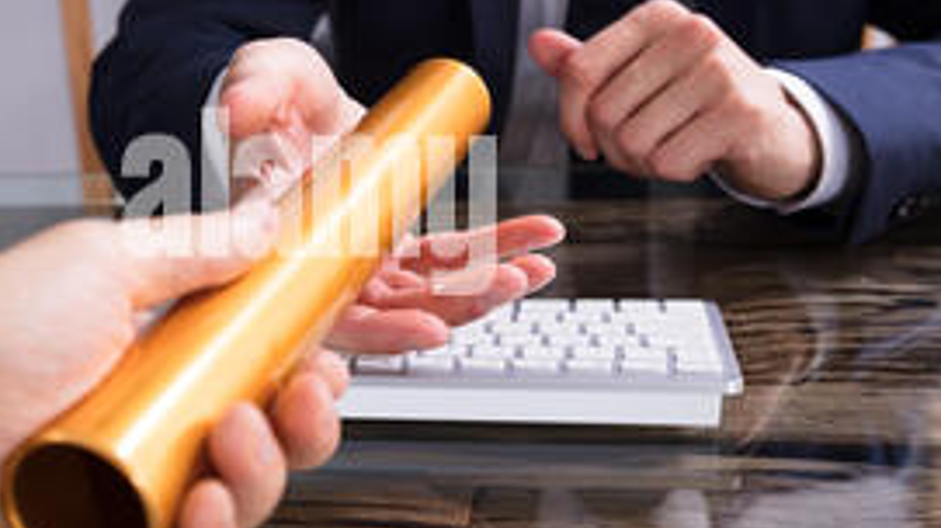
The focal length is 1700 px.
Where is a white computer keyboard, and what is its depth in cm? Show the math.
Location: (560, 366)
Edge pixels: (348, 387), (734, 356)
Apparent span = √((734 - 348)² + (387 - 356)²) = 387 px
Actual span ≈ 22.0 cm
Depth = focal length · actual span / apparent span = 1700 · 22.0 / 387 = 96.6 cm
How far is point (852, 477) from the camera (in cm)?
89.8
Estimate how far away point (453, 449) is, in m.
0.944
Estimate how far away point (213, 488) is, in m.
0.732
